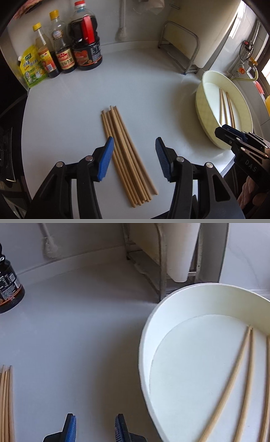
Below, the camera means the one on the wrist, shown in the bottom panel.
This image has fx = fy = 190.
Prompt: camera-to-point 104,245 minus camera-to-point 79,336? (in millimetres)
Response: 155

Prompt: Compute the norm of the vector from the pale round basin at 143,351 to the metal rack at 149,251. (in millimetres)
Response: 249

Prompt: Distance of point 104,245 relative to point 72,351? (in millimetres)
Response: 319

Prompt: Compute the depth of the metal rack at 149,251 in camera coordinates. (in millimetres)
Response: 352

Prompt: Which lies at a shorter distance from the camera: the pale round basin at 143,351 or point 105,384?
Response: pale round basin at 143,351

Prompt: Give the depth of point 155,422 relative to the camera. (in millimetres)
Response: 138

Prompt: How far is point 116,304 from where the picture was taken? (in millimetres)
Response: 367

